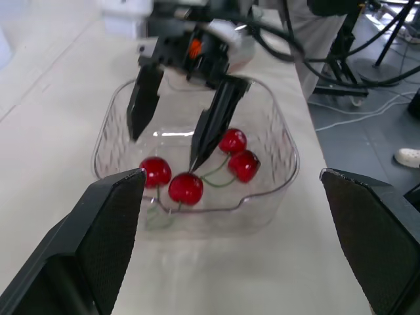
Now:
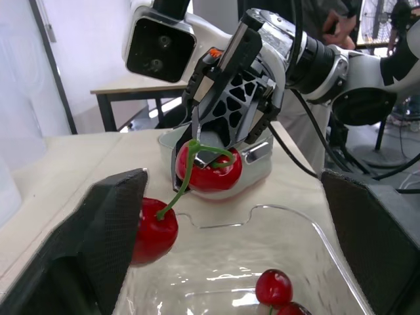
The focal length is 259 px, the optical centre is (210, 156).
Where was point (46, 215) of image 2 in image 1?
[41, 71]
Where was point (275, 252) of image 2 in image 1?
[239, 120]
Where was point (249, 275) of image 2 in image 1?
hidden
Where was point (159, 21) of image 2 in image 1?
out of view
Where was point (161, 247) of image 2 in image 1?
moved
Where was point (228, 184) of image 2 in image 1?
moved
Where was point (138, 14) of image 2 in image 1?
out of view
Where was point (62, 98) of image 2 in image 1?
out of view
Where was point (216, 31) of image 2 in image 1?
out of view
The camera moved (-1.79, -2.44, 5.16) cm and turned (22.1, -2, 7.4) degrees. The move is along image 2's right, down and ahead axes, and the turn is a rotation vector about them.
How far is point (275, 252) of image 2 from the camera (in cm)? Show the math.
Match in image 1: (239, 120)
Lens distortion: small
With the camera's turn undone = (239, 120) rotated by (-22.1, 2, -7.4) degrees = (251, 217)
Disparity in y = 217 - 252 = -35 px
Pixels from centre = 217 - 156 = 61 px
Depth = (focal length × move down - pixels from centre × move ahead) / disparity = (259 × (-2.44) - 61 × 5.16) / (-35) = (-631.96 - 314.76) / (-35) = -946.72 / (-35) = 27.0 cm
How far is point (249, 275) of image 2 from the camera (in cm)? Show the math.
Match in image 1: hidden, so can't triangulate
Depth by eye ≈ 24.7 cm
